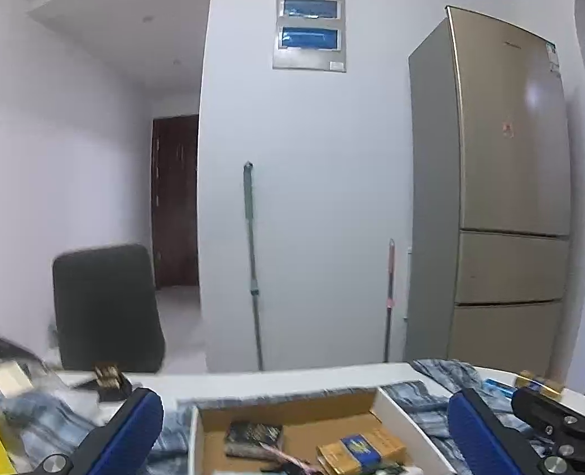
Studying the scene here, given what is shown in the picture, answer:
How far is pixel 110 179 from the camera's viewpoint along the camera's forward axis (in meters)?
2.981

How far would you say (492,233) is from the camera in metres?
1.005

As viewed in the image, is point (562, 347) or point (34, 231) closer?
point (562, 347)

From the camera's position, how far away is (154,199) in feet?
13.264

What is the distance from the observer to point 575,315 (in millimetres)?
1149

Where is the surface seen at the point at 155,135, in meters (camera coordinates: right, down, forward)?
(-1.719, -1.343, 3.984)

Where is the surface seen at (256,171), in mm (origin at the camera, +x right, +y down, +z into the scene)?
(-156, -290, 1473)

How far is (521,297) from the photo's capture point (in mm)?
1022

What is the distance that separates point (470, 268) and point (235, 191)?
0.992m

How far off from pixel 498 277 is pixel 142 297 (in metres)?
1.219

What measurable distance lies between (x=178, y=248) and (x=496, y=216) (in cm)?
370.6

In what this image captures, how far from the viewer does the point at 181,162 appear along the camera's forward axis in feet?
13.104

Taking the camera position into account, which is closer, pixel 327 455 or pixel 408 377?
pixel 327 455

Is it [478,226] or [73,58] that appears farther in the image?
[73,58]

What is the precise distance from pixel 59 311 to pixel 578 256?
6.854 feet

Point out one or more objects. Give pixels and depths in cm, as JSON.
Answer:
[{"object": "pink striped strip", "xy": [306, 467], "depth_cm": 27.3}, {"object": "gold-and-blue pack", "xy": [360, 451], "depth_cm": 30.5}, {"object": "small black box", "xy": [252, 437], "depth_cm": 33.4}]

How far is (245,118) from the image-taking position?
4.771 feet

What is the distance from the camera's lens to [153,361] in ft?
3.832
